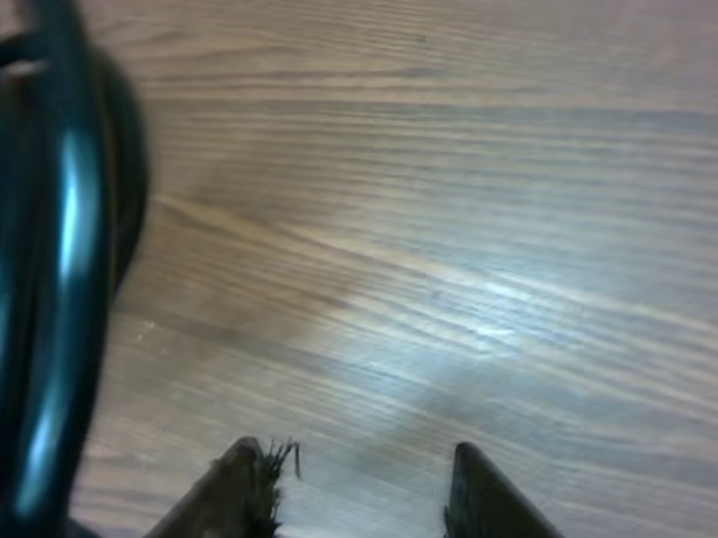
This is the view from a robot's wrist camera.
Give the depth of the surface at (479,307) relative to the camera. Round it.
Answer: ~31cm
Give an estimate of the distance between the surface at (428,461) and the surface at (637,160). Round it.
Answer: ~21cm
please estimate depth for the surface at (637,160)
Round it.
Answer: ~30cm
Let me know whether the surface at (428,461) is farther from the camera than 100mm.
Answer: Yes
